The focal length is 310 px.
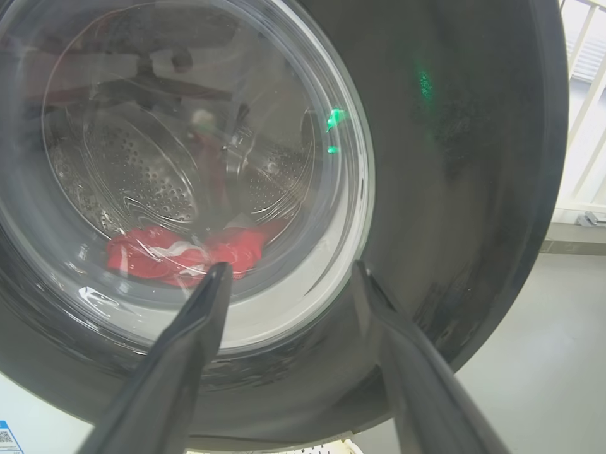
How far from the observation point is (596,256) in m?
1.11

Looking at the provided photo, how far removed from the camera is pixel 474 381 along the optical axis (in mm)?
670

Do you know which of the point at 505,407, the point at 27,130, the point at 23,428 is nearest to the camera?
the point at 27,130

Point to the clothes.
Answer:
(164, 252)

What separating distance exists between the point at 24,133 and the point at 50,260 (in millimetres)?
118

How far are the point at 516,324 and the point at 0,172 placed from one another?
108.6 centimetres

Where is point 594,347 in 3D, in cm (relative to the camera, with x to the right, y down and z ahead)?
(76.0, 31.5, 79.2)

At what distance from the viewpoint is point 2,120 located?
0.709ft

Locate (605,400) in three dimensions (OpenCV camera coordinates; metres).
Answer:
(0.665, 0.382, 0.661)

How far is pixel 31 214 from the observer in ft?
0.85

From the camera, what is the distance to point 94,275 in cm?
30.0

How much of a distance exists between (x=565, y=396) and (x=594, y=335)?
11.41 inches

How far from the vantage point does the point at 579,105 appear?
1098 millimetres

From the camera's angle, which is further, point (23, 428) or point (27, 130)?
point (23, 428)

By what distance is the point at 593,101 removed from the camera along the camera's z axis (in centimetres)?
107.9

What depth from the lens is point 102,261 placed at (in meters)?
0.31

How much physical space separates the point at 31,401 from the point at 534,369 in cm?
95.4

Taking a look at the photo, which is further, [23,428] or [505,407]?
[505,407]
